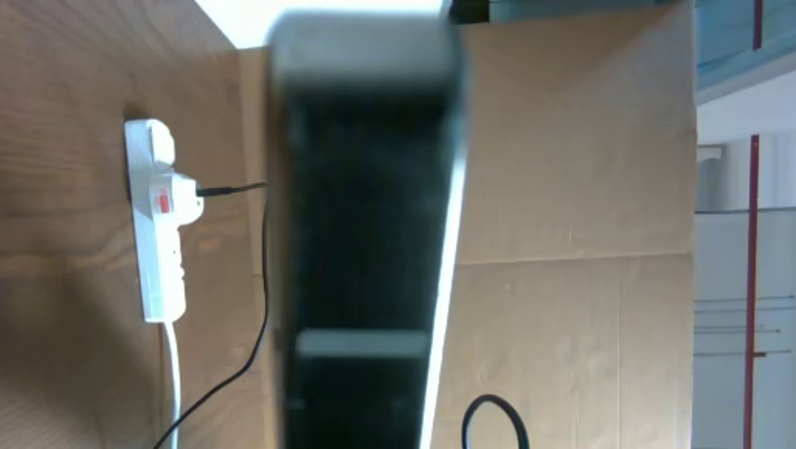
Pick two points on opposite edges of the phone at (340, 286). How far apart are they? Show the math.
True size ≈ 1.6 cm
Opposite edges: (278, 286), (446, 286)
Apparent size = 446 - 278 = 168 px
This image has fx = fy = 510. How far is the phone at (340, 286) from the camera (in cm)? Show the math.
Depth = focal length * true size / apparent size = 510 * 1.6 / 168 = 4.9 cm
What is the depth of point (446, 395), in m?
0.94
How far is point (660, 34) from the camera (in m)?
0.84
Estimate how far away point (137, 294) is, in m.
0.52
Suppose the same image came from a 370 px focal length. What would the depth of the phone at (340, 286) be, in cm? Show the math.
Depth = focal length * true size / apparent size = 370 * 1.6 / 168 = 3.5 cm
